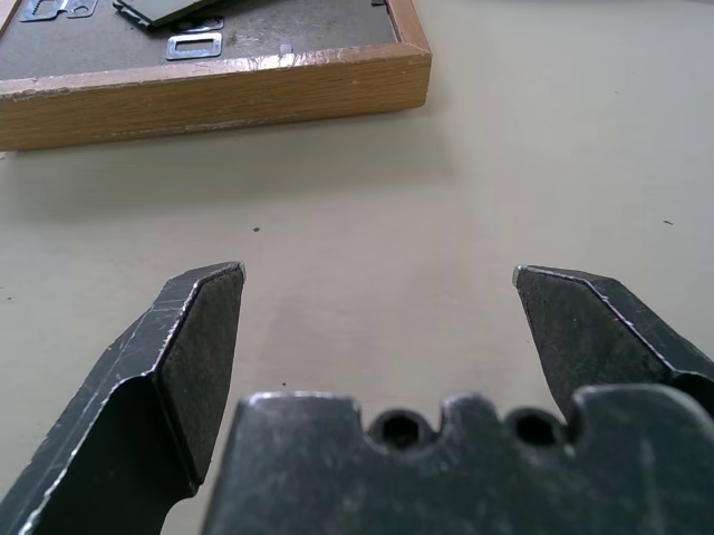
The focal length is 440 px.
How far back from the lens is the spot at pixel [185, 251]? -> about 14.0 centimetres
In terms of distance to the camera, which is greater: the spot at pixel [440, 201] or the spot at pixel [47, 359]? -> the spot at pixel [440, 201]
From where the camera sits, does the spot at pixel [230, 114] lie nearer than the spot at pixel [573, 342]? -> nope
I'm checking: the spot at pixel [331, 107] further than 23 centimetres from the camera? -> nope
